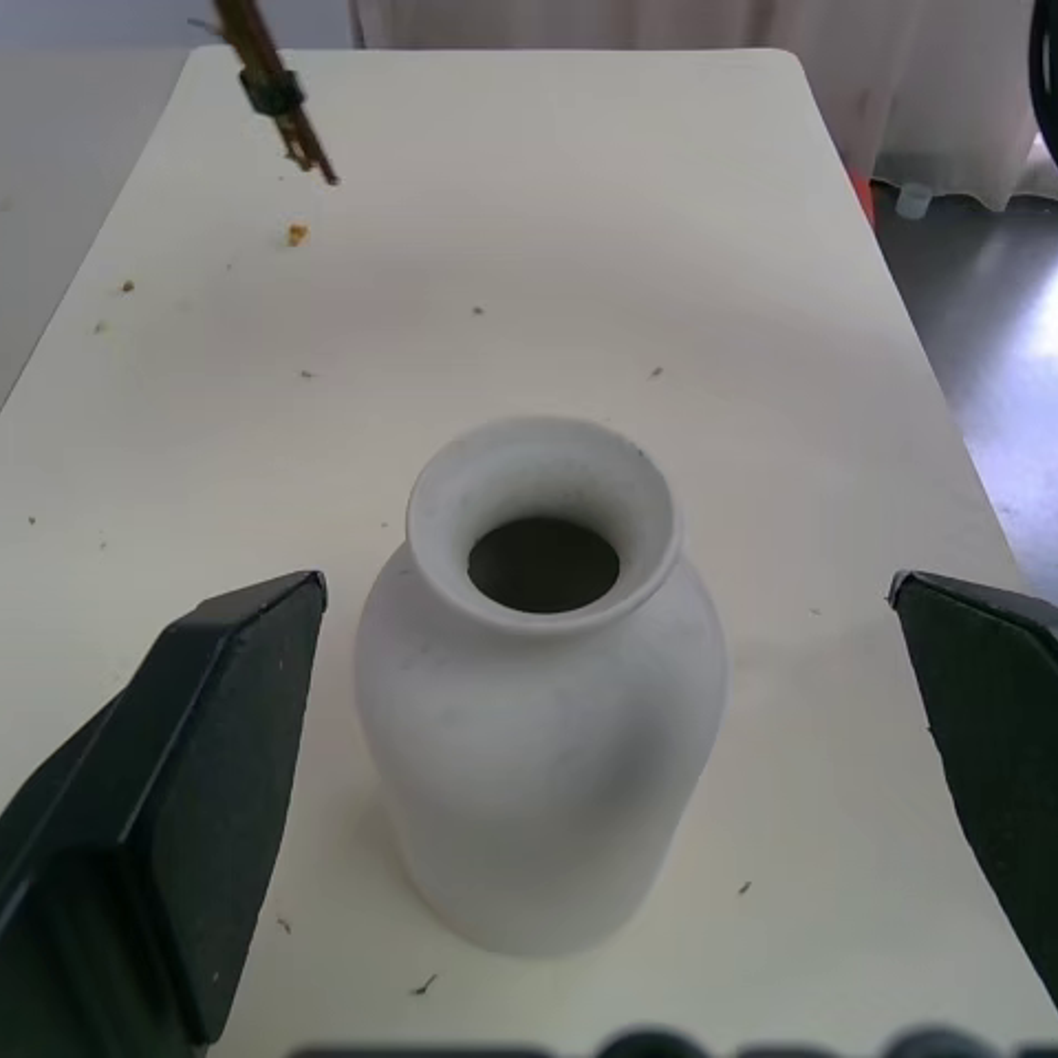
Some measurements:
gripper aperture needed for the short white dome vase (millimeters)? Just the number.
72
